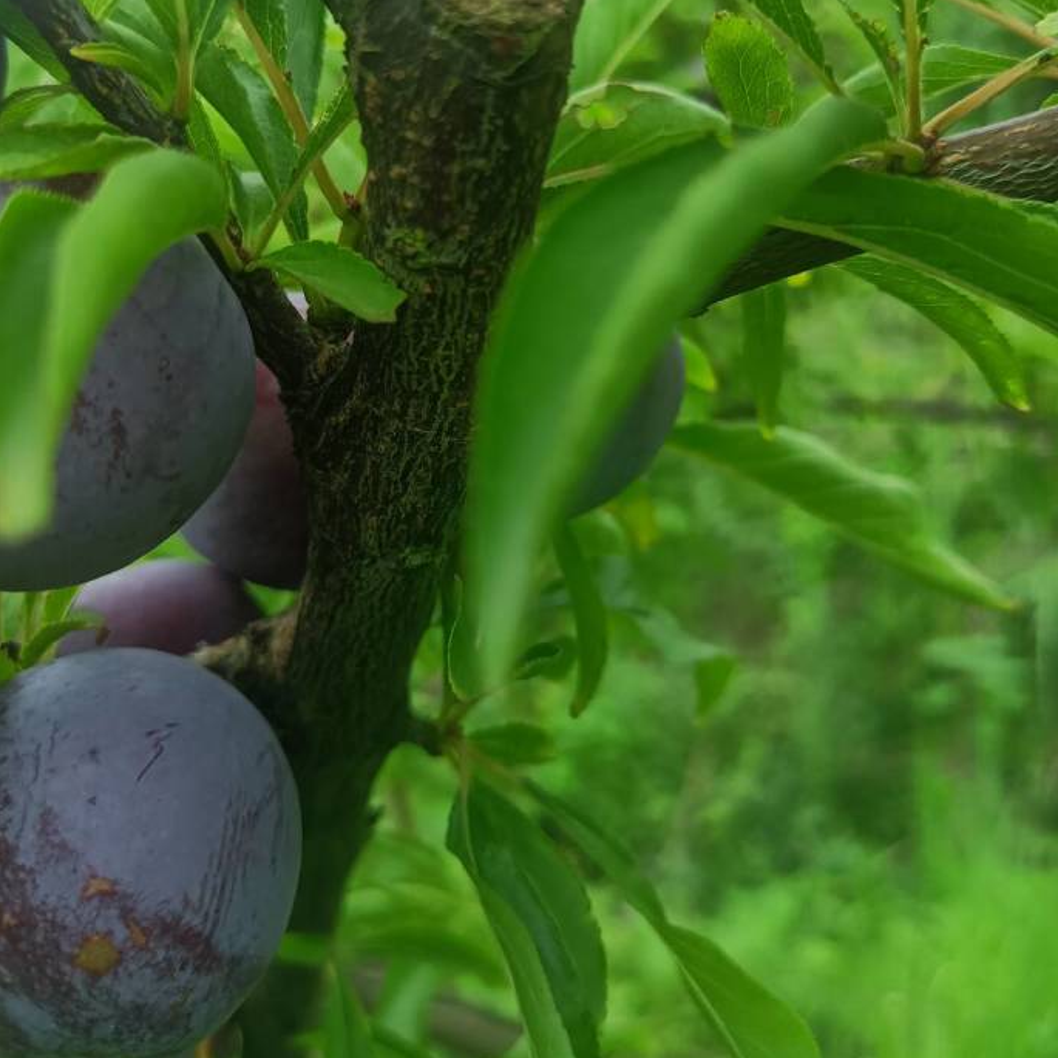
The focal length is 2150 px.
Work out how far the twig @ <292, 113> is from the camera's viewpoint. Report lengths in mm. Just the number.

349

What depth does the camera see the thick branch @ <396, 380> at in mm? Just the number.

313

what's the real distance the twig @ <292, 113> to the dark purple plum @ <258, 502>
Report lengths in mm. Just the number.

72

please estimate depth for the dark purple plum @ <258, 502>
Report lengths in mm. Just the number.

378

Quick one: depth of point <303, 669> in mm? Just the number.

368

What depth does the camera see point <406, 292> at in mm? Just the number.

304

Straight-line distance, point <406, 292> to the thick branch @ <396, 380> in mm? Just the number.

15

